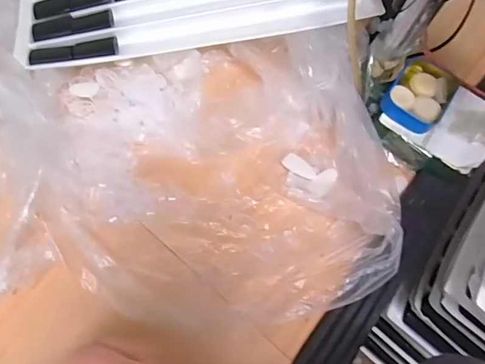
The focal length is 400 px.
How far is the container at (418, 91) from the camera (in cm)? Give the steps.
Edge pixels: (435, 66), (400, 125)
True span ≈ 8.7 cm
Apparent span = sqrt((435 - 400)^2 + (125 - 66)^2) = 69 px
Distance from the camera = focal length * true span / apparent span = 400 * 8.7 / 69 = 50.4 cm
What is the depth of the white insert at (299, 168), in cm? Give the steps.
Edge pixels: (284, 157), (314, 178)
True span ≈ 4.5 cm
Apparent span = sqrt((314 - 284)^2 + (178 - 157)^2) = 37 px
Distance from the camera = focal length * true span / apparent span = 400 * 4.5 / 37 = 48.6 cm
